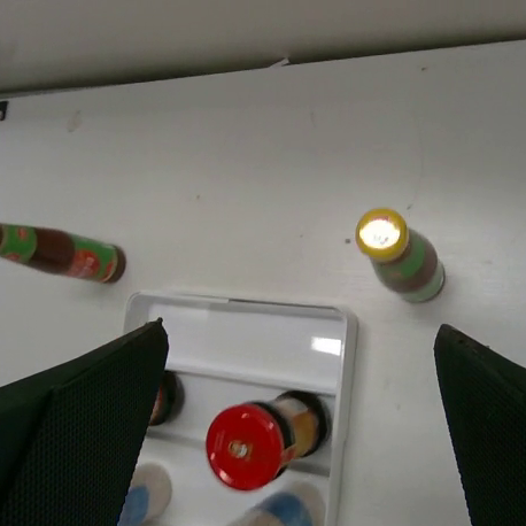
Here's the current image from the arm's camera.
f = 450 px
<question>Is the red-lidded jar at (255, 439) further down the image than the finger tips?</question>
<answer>Yes.</answer>
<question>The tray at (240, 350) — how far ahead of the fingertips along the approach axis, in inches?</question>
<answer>7.0 in from the fingertips.</answer>
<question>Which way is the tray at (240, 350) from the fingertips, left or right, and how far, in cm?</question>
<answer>Should be 8.3 cm left.</answer>
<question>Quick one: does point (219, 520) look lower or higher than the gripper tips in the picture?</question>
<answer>Point (219, 520) is lower in the picture.</answer>
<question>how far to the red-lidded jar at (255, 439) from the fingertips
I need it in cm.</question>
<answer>The gap is 22.6 cm.</answer>
